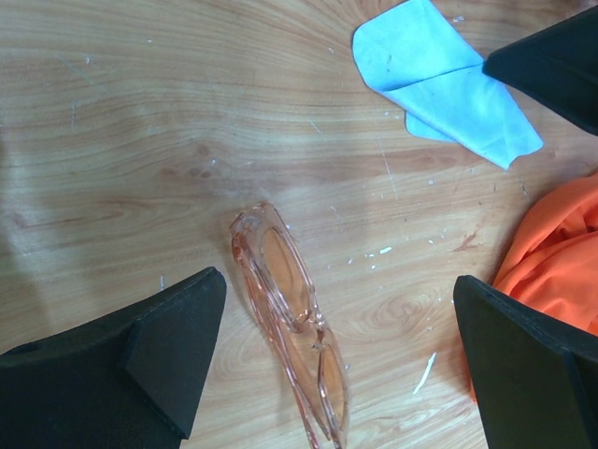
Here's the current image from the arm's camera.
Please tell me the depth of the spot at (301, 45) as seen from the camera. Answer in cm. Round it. I'd estimate 21 cm.
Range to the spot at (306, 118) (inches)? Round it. That's 8 in.
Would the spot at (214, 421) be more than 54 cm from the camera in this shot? no
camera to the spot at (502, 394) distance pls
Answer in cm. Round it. About 10 cm.
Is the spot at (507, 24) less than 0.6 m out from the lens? yes
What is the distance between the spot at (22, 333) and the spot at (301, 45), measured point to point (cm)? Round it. That's roughly 18 cm.
